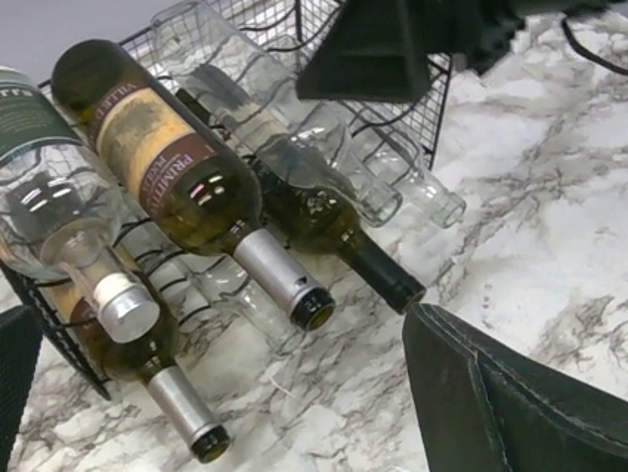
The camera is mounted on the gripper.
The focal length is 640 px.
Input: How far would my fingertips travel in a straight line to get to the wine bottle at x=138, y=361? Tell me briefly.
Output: From the end effector fingertips to the wine bottle at x=138, y=361 it is 33.8 cm.
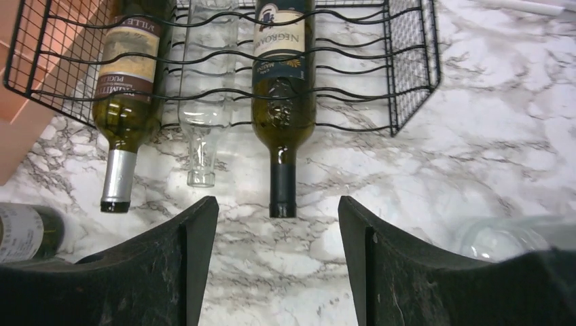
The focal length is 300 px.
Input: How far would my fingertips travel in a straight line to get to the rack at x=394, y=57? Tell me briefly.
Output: From the end effector fingertips to the rack at x=394, y=57 it is 33.3 cm.
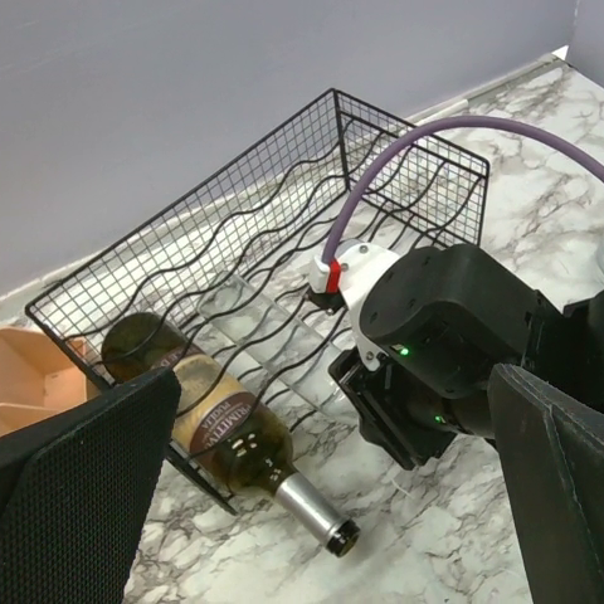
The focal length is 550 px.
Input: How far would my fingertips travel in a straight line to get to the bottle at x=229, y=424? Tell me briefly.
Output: From the end effector fingertips to the bottle at x=229, y=424 it is 31.2 cm.
